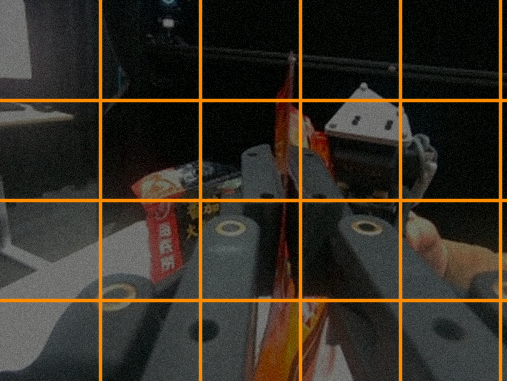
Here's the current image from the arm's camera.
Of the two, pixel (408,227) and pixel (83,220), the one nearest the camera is pixel (408,227).
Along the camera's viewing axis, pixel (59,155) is 242.2cm out.
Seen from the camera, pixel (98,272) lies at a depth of 54.9cm.
